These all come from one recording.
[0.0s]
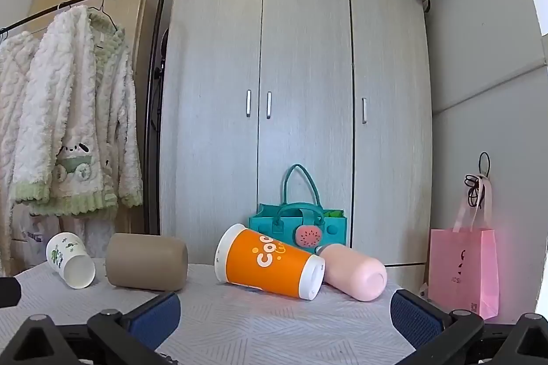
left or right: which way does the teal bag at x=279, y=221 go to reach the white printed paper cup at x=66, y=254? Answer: left
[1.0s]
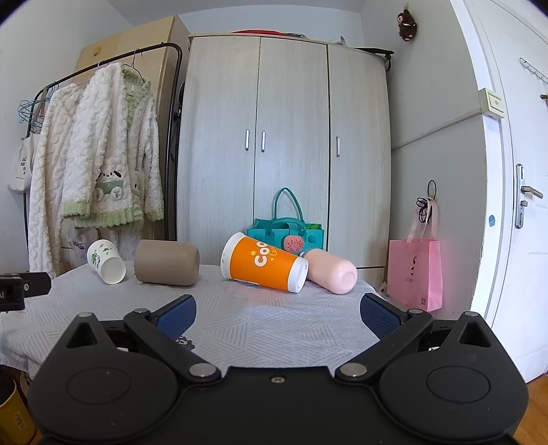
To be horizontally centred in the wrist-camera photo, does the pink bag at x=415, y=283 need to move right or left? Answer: left
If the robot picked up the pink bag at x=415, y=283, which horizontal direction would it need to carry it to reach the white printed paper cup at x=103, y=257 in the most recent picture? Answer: left
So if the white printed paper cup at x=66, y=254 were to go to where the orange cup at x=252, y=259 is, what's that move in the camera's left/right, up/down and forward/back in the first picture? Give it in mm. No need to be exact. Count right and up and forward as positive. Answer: [262, -4, 42]
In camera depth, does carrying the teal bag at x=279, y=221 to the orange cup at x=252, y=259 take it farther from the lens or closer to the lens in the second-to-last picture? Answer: closer
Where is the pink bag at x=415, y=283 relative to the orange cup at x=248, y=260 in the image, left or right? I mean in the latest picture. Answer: right
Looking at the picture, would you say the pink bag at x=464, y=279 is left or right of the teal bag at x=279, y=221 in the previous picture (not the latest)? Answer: right
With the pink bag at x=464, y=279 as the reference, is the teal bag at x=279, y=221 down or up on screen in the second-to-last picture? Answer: up
